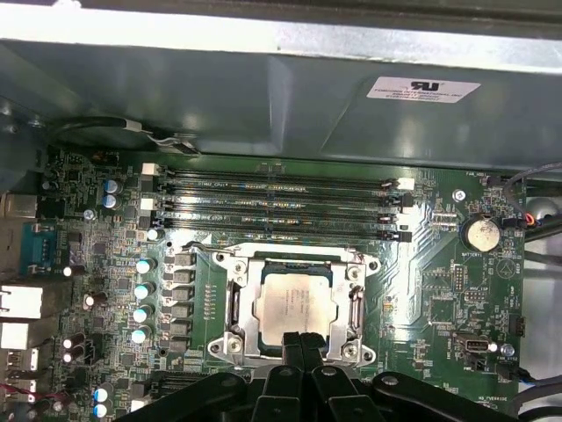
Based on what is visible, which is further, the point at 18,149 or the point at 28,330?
the point at 28,330

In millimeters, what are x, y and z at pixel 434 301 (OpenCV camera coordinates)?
(97, 54, 216)

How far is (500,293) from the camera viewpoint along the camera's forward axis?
0.711 ft

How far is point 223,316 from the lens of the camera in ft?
0.700

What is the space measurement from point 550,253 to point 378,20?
0.243m

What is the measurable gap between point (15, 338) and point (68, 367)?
40 millimetres

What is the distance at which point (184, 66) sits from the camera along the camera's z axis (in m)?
0.105

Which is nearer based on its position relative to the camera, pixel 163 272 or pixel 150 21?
pixel 150 21

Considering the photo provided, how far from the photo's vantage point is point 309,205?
21.5 centimetres

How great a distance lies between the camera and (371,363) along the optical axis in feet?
0.703

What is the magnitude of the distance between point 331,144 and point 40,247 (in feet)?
0.588

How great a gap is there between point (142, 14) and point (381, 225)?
0.177 m

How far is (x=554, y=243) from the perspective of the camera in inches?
9.23

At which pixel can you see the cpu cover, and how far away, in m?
(236,302), 0.209 m

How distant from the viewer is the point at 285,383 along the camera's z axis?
0.103 metres

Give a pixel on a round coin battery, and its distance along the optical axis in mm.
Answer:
(480, 233), 211 mm

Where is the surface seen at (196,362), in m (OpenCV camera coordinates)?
(-0.051, 0.090, 0.213)

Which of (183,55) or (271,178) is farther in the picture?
(271,178)

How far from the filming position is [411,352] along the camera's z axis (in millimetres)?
215
